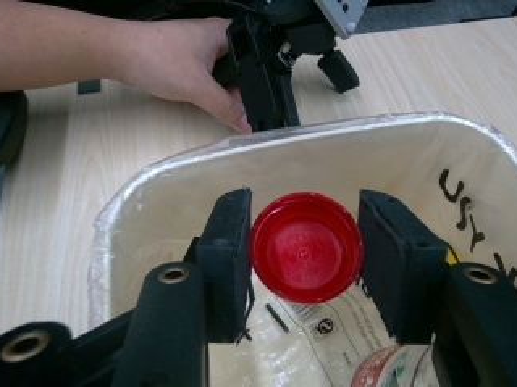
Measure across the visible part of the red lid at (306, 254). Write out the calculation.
True size ≈ 2.8 cm
Opposite edges: (306, 192), (306, 302)
Size in pixels = 302 − 192 = 110 px
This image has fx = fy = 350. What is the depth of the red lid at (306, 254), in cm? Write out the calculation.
Distance from the camera = focal length × true size / size in pixels = 350 × 2.8 / 110 = 8.9 cm
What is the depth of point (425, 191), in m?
0.18
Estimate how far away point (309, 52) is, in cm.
24.9
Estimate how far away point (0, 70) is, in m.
0.23
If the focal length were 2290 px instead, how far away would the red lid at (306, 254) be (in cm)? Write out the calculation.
Distance from the camera = focal length × true size / size in pixels = 2290 × 2.8 / 110 = 58.3 cm
